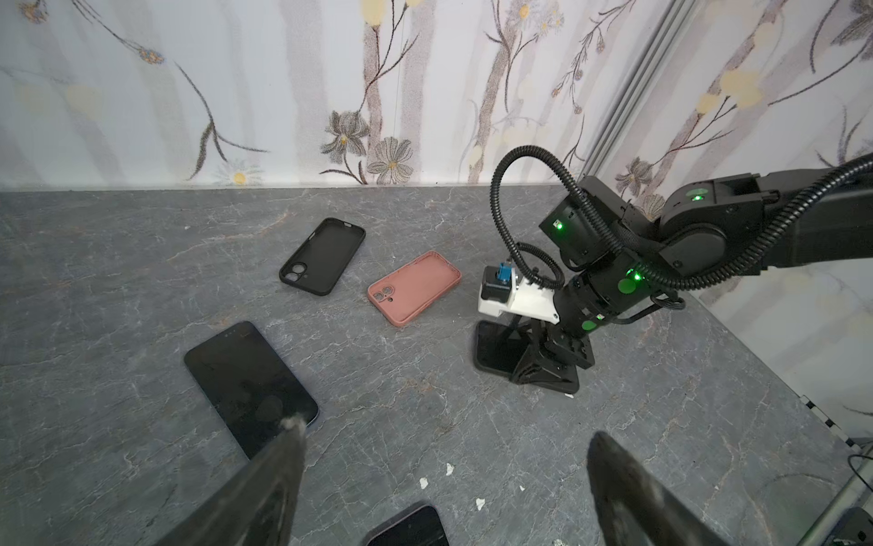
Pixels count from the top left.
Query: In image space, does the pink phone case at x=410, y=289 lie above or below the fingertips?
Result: above
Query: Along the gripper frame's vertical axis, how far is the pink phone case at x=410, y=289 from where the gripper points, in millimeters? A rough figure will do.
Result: 147 millimeters down
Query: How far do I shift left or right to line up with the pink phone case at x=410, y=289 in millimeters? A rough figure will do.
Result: 50 millimeters to the left
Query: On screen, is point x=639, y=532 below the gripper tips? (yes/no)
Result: yes
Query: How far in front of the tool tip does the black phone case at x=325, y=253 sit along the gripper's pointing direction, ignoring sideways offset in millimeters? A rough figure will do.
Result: around 376 millimeters
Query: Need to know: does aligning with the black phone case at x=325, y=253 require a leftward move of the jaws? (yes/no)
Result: yes
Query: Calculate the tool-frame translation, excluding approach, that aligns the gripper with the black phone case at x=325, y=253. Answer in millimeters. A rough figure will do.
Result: 183 millimeters to the left, 104 millimeters down
